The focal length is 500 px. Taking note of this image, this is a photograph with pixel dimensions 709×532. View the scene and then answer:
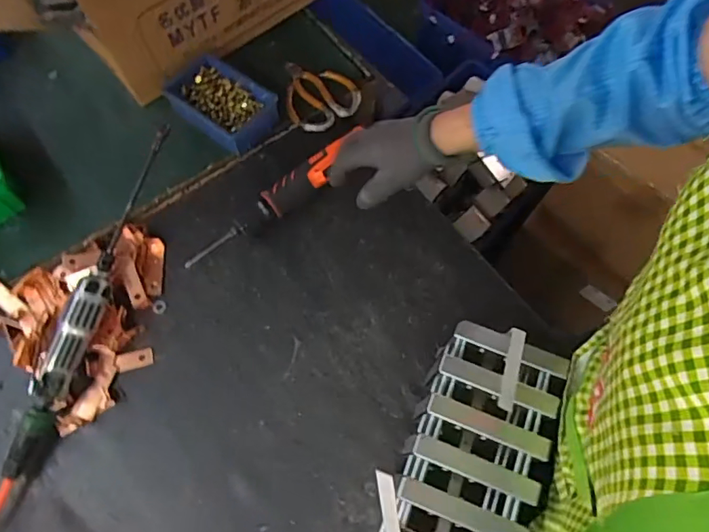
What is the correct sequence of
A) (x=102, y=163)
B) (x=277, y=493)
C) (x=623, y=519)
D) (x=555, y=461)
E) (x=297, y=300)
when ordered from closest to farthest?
(x=623, y=519) < (x=555, y=461) < (x=277, y=493) < (x=297, y=300) < (x=102, y=163)

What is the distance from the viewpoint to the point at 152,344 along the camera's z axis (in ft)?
2.042

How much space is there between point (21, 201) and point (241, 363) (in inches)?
14.45

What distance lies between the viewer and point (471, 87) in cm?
148.5

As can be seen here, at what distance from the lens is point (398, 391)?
1.973ft

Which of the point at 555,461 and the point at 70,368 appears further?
the point at 70,368

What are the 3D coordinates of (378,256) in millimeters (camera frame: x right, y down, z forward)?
(33, -12, 670)

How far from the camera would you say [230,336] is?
636mm

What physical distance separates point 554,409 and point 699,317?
0.309 metres

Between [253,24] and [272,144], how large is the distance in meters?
0.200

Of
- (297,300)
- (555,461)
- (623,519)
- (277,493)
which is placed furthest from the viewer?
(297,300)

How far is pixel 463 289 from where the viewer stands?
2.165ft

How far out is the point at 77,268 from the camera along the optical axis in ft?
2.148

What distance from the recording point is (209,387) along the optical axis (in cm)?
60.4

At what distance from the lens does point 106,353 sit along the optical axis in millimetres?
612

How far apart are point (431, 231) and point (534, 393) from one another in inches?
10.84

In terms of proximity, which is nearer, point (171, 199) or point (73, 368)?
point (73, 368)

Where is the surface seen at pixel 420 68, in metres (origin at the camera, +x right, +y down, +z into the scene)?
(0.215, -0.638, 1.608)

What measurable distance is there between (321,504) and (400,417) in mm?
131

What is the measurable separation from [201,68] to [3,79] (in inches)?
12.43

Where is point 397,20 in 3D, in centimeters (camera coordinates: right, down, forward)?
(16.6, -95.0, 192.5)

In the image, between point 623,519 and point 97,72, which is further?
point 97,72

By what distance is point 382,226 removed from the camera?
0.689 metres
